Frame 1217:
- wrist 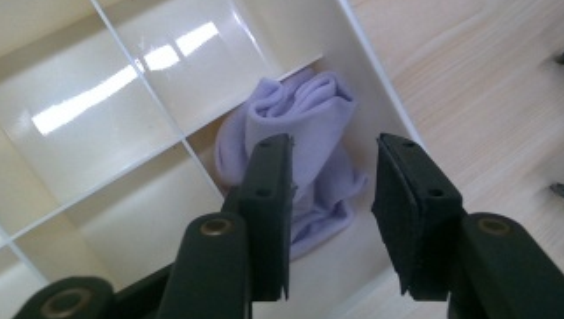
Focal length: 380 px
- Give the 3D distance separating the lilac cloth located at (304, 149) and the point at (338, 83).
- 0.026 metres
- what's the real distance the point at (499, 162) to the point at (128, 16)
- 0.212 metres
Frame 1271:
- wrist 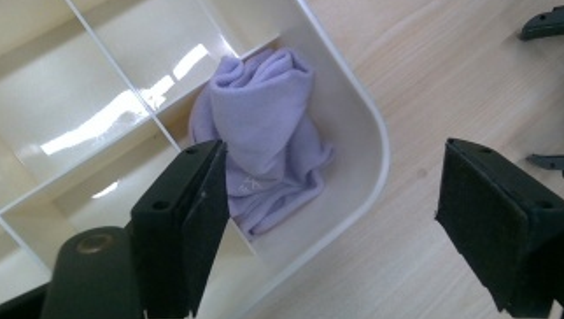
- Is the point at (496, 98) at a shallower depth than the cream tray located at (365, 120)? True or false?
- false
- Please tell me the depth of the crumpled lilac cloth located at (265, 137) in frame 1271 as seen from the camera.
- 0.142 metres
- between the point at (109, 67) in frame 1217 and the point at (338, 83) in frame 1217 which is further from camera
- the point at (109, 67) in frame 1217
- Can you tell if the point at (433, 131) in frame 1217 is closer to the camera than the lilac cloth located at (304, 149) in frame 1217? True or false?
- false
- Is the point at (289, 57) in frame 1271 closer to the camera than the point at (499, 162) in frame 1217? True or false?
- true
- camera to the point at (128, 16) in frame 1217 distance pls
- 0.160 metres
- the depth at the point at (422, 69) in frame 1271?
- 0.219 metres
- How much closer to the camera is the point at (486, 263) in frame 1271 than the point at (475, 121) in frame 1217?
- 0.133 metres
